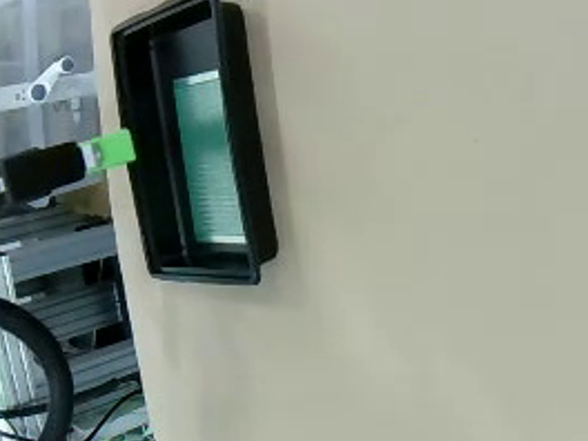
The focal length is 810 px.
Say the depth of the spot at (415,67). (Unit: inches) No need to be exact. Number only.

16

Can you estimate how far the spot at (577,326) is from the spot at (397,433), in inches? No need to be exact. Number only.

6

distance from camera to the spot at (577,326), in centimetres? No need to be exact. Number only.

36

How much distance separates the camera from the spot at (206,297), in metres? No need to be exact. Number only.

0.60

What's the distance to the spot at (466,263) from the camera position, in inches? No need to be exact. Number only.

16

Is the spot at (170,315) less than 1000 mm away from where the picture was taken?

yes

